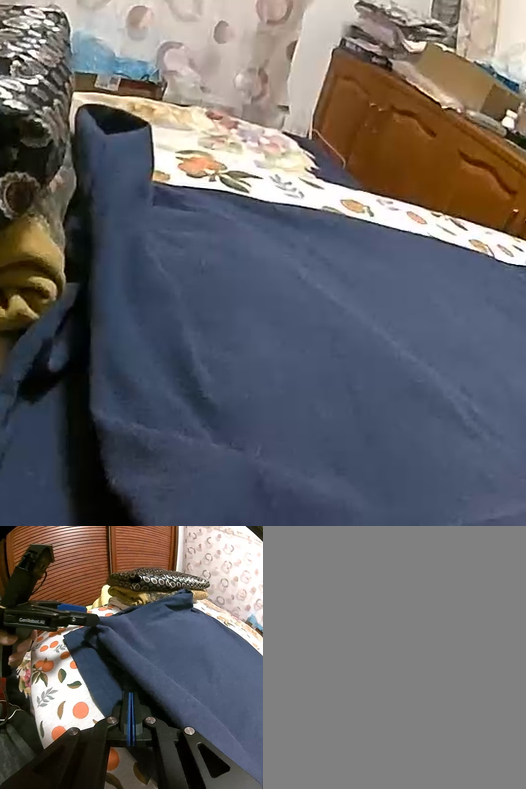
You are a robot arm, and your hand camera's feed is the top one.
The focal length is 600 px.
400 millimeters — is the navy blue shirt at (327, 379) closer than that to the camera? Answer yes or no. Yes.
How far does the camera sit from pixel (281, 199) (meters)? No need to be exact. 0.41
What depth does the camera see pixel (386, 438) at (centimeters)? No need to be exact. 21
